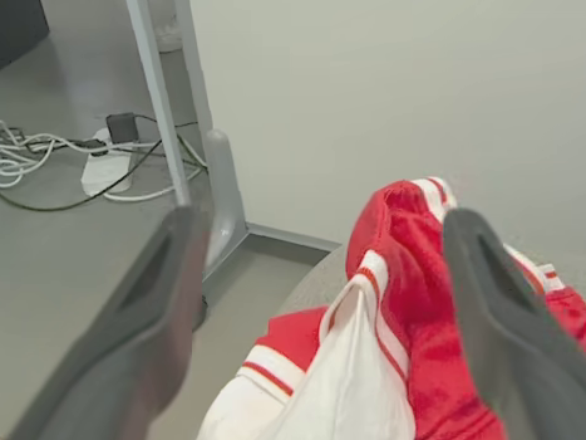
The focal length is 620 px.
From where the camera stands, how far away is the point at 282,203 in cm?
98.5

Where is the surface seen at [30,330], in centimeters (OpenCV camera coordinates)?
(-42.7, 17.9, 104.8)

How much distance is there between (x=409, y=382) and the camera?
26.0cm

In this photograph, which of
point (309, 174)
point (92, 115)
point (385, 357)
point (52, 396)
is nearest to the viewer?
point (52, 396)

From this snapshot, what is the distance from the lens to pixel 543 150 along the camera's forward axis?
0.704 metres

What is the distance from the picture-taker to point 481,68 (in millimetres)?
685

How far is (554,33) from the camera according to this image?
24.42 inches

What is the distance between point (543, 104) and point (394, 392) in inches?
21.00

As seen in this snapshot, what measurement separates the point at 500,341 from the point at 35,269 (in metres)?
1.197

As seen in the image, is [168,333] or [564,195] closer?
[168,333]

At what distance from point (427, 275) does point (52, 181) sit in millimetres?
1275

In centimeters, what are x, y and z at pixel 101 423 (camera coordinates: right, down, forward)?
(-2.1, 2.2, 7.0)

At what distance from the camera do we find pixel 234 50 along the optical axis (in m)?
0.848

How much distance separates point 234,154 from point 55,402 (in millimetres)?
910

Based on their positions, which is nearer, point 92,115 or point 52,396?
point 52,396

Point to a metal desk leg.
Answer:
[142, 1]

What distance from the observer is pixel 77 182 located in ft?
4.491

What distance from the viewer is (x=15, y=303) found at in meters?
1.102
